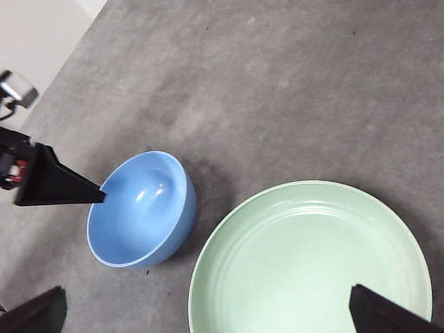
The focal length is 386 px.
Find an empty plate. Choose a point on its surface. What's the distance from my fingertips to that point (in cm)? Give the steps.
Where the fingertips would meet: at (210, 297), depth ~ 12.3 cm
Empty plate: at (309, 291), depth ~ 32.9 cm
Forward = object depth - fingertip depth = 32.9 - 12.3 = 20.6 cm
Right of the fingertips ~ 8.5 cm
Down from the fingertips ~ 4.4 cm
Straight-line distance = sqrt(forward**2 + right**2 + down**2) = sqrt(20.6**2 + 8.5**2 + 4.4**2) = 22.7 cm
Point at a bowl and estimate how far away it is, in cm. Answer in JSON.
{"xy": [137, 210], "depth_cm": 47.3}
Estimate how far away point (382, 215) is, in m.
0.307
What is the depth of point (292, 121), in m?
0.419
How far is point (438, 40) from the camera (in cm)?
36.8
